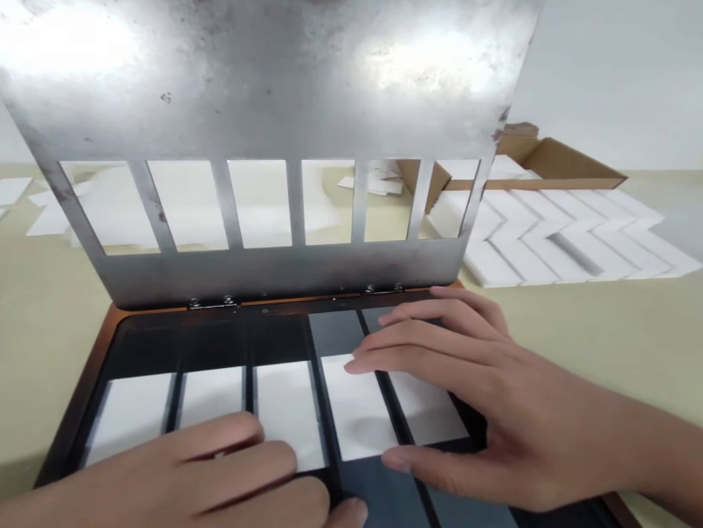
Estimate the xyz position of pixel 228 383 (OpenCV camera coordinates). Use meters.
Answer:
(-0.082, 0.107, 0.173)

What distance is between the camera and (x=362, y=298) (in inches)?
9.70

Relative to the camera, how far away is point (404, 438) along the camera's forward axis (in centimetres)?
16.9

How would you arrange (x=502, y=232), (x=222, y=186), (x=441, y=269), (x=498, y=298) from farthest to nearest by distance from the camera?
(x=502, y=232) > (x=498, y=298) > (x=441, y=269) > (x=222, y=186)

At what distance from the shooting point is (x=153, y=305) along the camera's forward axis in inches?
7.82

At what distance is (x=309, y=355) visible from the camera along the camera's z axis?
19.9cm

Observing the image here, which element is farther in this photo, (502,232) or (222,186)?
(502,232)

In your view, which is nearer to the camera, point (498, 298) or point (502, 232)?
point (498, 298)

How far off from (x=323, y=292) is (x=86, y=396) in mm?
182

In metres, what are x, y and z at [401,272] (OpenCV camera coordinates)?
(0.042, 0.010, 0.244)

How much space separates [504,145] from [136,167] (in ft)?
1.781

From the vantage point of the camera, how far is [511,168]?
0.476m

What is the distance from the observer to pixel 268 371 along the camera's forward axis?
184 mm

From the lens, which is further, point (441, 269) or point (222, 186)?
point (441, 269)

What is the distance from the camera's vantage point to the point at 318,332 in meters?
0.216

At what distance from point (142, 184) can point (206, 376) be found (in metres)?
0.169

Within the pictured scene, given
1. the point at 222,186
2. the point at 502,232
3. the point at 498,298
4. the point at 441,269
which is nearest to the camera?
the point at 222,186

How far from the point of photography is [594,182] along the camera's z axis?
0.397 m

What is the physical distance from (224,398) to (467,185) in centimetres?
38.1

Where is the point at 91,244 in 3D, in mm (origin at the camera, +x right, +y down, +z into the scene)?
(-172, -17, 165)

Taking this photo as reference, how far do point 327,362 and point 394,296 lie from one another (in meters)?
0.098

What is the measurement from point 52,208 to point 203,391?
1.132ft

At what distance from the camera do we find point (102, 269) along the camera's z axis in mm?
175
